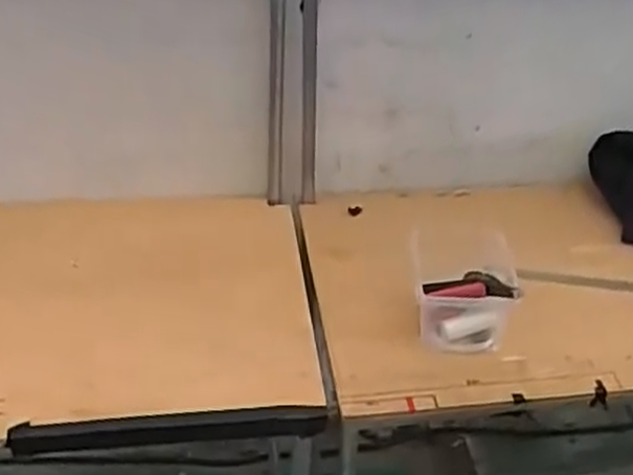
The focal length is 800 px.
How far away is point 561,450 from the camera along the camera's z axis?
6.591ft

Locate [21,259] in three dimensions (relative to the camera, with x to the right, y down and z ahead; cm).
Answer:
(-50.0, 3.8, 138.6)

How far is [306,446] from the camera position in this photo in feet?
6.285

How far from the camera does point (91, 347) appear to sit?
1.351 meters

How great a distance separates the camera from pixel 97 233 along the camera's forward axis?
144.2 centimetres

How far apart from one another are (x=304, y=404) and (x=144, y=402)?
0.229 m

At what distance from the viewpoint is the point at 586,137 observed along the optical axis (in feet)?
5.922

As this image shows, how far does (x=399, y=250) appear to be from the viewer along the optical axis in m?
1.392

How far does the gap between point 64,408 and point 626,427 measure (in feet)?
4.917

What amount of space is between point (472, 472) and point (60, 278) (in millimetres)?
1048

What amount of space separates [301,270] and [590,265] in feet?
1.995

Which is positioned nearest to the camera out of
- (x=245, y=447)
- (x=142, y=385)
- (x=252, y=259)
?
(x=142, y=385)

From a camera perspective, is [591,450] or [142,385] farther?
[591,450]

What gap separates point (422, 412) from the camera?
119.1 cm

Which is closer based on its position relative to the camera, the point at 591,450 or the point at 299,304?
the point at 299,304

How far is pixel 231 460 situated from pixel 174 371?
72.7 cm

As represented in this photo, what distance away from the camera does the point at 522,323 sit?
1.266 meters

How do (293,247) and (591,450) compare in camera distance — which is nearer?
(293,247)

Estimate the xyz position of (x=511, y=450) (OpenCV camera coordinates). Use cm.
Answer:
(49.0, 53.7, 200.1)

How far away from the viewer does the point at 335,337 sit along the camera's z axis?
1.328 meters

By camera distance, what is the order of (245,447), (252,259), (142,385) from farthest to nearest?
(245,447) > (252,259) > (142,385)

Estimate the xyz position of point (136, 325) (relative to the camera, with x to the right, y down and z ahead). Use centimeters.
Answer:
(-30.4, 15.0, 137.5)
